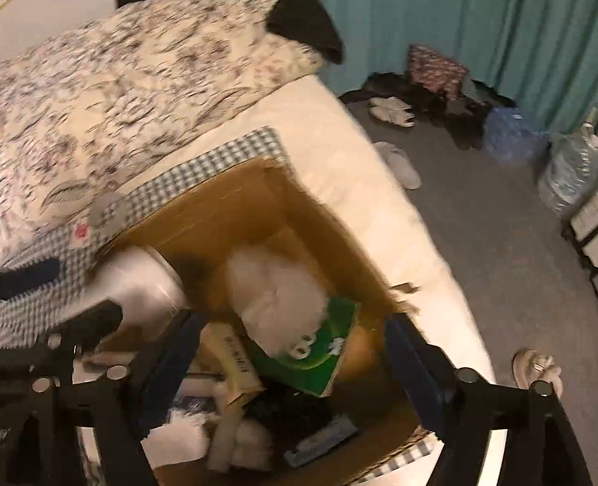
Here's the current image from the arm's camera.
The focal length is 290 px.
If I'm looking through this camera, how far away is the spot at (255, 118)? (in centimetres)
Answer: 53 centimetres.
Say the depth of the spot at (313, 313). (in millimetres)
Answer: Around 259 millimetres.
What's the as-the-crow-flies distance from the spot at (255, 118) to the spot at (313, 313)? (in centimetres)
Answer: I get 42 centimetres.
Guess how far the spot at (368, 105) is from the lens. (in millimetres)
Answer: About 1422 millimetres.
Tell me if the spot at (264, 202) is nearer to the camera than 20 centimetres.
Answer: No.
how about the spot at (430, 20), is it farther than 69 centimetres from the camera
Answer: Yes.
